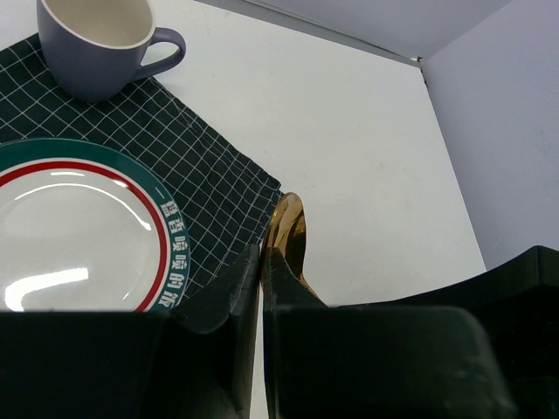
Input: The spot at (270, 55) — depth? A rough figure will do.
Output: 50 cm from the camera.
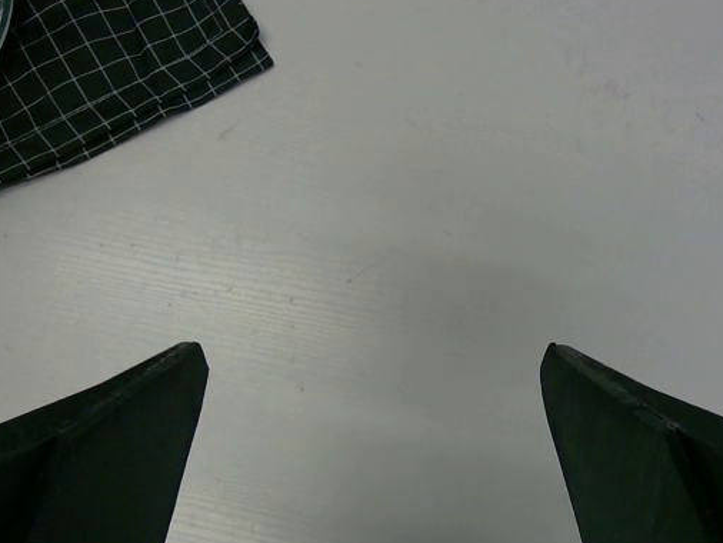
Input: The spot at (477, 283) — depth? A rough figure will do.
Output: 34 cm from the camera.
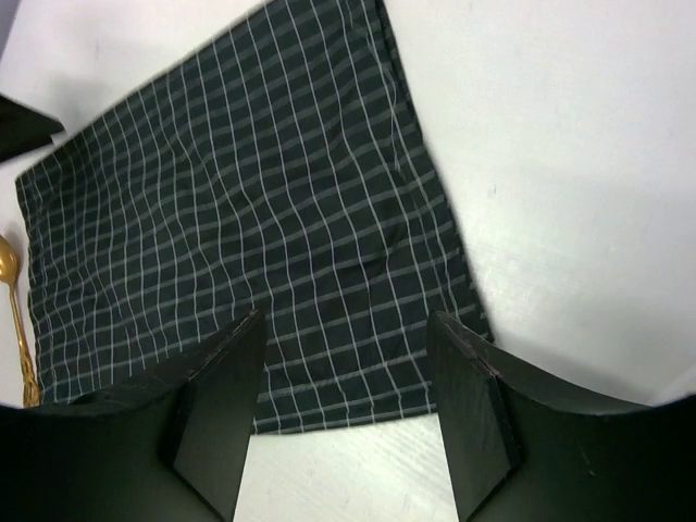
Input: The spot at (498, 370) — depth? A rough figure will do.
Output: 9 cm from the camera.
